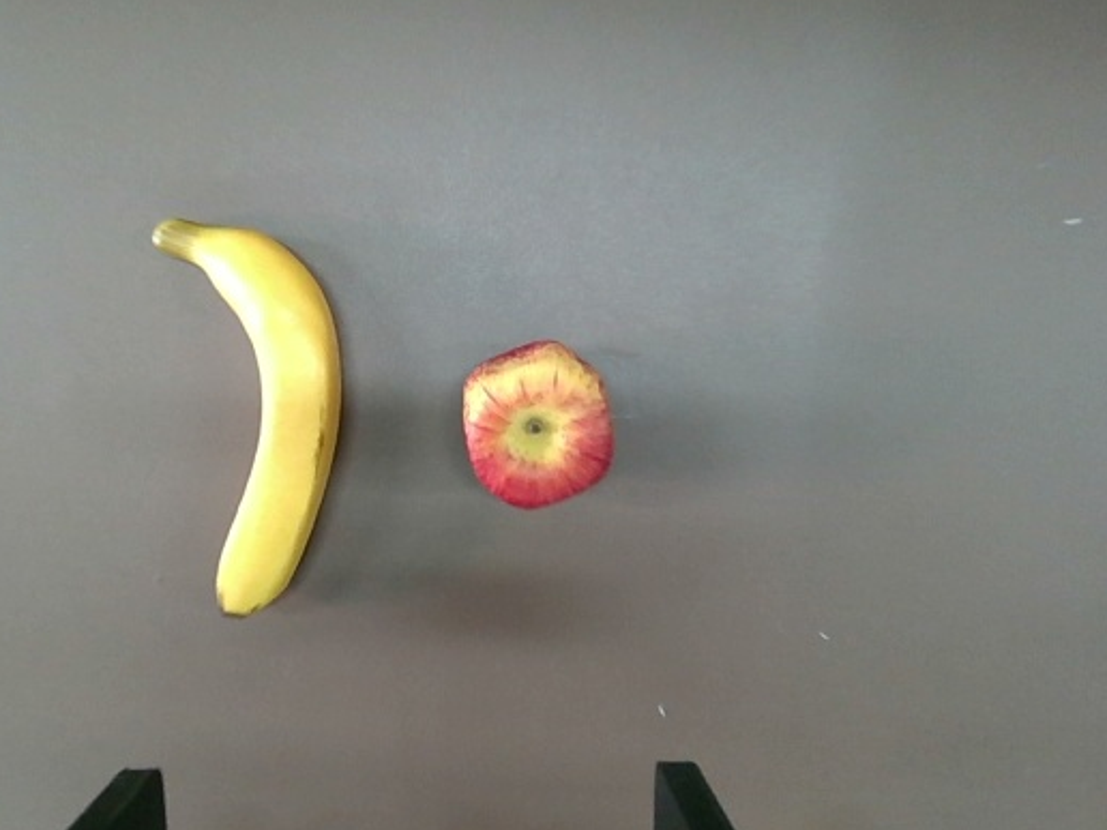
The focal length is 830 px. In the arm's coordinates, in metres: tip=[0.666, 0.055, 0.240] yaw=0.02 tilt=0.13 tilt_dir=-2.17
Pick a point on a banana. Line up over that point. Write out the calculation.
Banana: pixel (282, 309)
Going straight down, the gripper lands at: (485, 496)
Gap right in the image ≈ -0.088 m
Gap up in the image ≈ 0.093 m
Image right, in the arm's axes = (cos(yaw), sin(yaw)) = (cos(0.02), sin(0.02)) = (1.000, 0.020)
Image up, in the arm's axes = (-sin(yaw), cos(yaw)) = (-0.020, 1.000)
Move = gap right × image right + gap up × image up = -0.088 × (1.000, 0.020) + 0.093 × (-0.020, 1.000) = (-0.090, 0.091) m
New position = tip + move = (0.666, 0.055) + (-0.090, 0.091) = (0.576, 0.146) m
Distance to move = √((-0.090)² + 0.091²) = 0.128 m
Lined up to begin with (within 0.02 m)? 0.128 ≥ 0.02, so no
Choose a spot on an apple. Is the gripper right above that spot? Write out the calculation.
Apple: pixel (535, 406)
Going straight down, the gripper lands at: (485, 496)
Gap right in the image ≈ 0.024 m
Gap up in the image ≈ 0.052 m
Image right, in the arm's axes = (cos(yaw), sin(yaw)) = (cos(0.02), sin(0.02)) = (1.000, 0.020)
Image up, in the arm's axes = (-sin(yaw), cos(yaw)) = (-0.020, 1.000)
Move = gap right × image right + gap up × image up = 0.024 × (1.000, 0.020) + 0.052 × (-0.020, 1.000) = (0.023, 0.052) m
New position = tip + move = (0.666, 0.055) + (0.023, 0.052) = (0.689, 0.107) m
Distance to move = √(0.023² + 0.052²) = 0.057 m
Lined up (within 0.02 m)? 0.057 ≥ 0.02, so no
